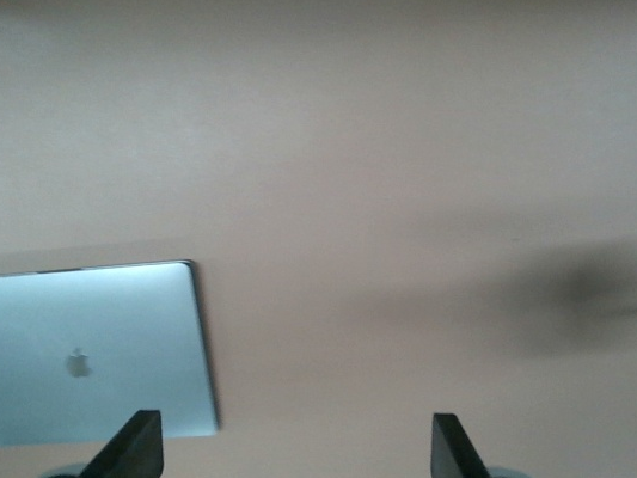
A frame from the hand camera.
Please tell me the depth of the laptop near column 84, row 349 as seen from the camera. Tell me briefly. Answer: The z-distance from the camera to the laptop near column 84, row 349 is 53.3 cm.
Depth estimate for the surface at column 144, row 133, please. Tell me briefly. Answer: The range from the camera to the surface at column 144, row 133 is 49.8 cm.
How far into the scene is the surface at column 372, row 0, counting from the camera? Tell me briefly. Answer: The surface at column 372, row 0 lies at roughly 46.2 cm from the camera.
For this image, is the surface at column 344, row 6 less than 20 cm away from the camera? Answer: No.
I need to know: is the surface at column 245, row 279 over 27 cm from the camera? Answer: Yes.
